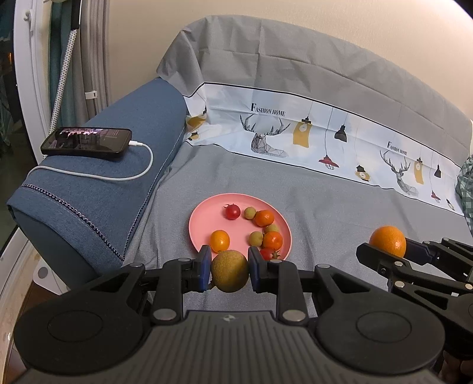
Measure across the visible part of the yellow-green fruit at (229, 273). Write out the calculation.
Physical size ~ 2.6 cm
Edge pixels: (226, 250), (233, 292)
Size in pixels = sqrt((233 - 226)**2 + (292 - 250)**2) = 43 px
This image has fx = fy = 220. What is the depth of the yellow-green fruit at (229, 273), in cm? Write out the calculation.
Depth = focal length * physical size / size in pixels = 220 * 2.6 / 43 = 13.3 cm
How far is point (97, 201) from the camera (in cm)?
25.4
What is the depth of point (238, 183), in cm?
54.1
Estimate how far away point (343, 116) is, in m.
0.705
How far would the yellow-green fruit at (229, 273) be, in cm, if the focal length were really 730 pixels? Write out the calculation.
Depth = focal length * physical size / size in pixels = 730 * 2.6 / 43 = 44.1 cm
